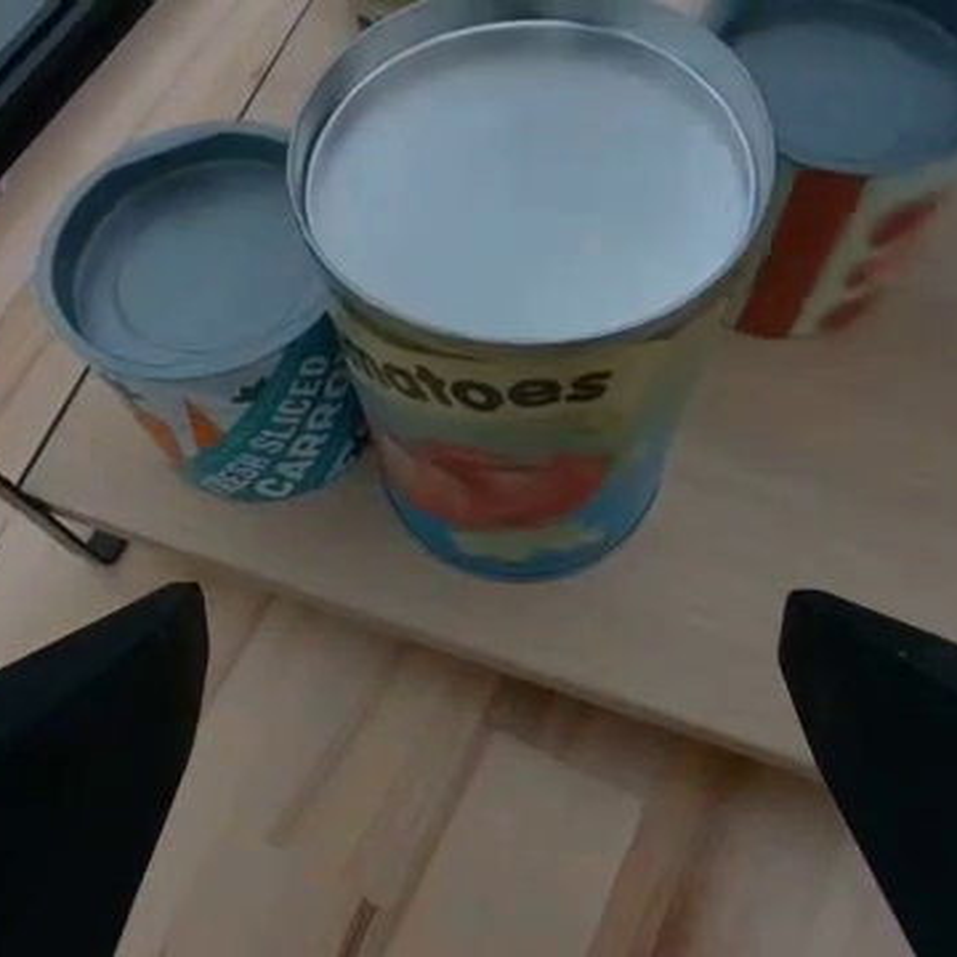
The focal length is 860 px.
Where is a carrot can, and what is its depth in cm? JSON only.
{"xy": [192, 304], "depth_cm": 17.0}
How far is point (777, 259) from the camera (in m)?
0.19
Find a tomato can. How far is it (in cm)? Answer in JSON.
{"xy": [527, 293], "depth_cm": 11.3}
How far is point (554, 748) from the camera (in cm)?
22.4
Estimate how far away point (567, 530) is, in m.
0.17
